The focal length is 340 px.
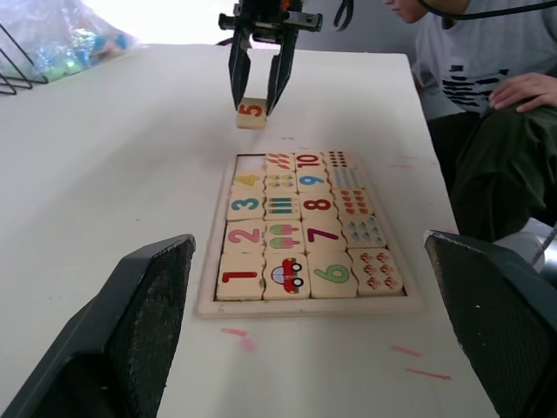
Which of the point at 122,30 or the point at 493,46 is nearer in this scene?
the point at 122,30

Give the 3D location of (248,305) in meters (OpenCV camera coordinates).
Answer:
(-0.018, 0.057, 0.200)

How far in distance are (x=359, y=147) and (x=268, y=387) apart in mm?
268

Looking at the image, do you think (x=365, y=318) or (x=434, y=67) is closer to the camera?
(x=365, y=318)

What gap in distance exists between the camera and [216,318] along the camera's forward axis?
19.5 cm

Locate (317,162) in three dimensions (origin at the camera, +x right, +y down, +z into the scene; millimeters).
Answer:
(36, -42, 330)

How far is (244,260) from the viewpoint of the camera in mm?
225

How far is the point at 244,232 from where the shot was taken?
0.814ft

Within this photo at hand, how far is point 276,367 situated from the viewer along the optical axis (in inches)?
6.76

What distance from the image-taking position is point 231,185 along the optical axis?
0.993 feet

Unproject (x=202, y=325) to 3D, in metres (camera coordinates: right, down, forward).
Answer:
(-0.043, 0.066, 0.191)

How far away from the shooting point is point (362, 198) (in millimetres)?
282

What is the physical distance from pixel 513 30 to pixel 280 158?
810 mm

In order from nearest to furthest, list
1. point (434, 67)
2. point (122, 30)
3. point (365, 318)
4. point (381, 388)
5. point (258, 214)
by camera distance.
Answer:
1. point (381, 388)
2. point (365, 318)
3. point (258, 214)
4. point (122, 30)
5. point (434, 67)

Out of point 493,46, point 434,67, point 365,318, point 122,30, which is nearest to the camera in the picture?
point 365,318

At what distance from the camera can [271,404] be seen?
157 millimetres

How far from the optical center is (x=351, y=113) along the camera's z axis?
443 mm

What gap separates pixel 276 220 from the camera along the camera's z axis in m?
0.258

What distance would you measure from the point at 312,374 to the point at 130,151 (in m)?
0.295

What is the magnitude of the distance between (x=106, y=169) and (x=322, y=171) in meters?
0.206

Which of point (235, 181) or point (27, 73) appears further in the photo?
point (27, 73)

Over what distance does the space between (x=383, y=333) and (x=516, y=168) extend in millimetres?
751

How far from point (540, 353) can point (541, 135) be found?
0.873 metres
